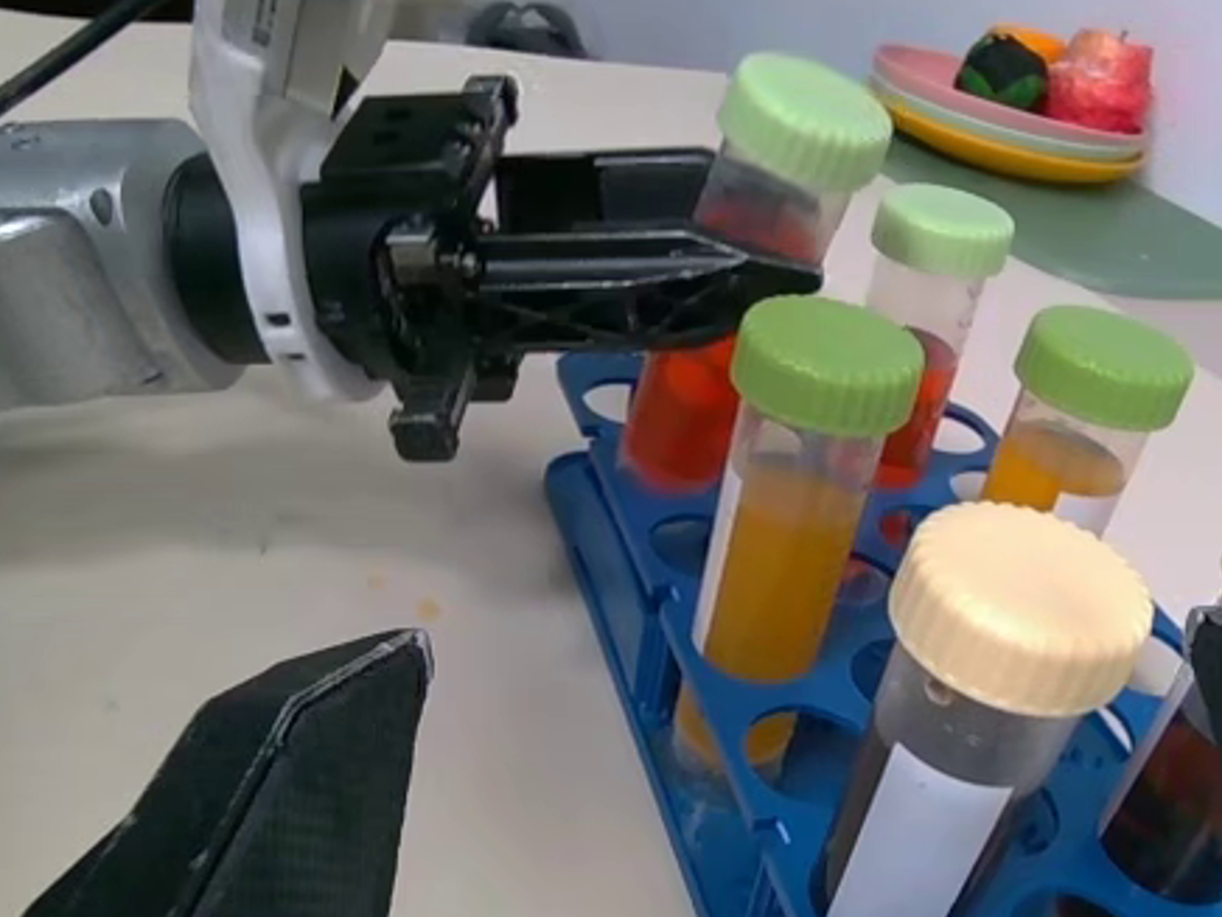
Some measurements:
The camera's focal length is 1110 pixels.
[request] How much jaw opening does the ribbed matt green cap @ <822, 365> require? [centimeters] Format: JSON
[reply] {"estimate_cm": 3.2}
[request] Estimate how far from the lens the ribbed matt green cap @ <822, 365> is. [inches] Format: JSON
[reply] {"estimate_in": 7.4}
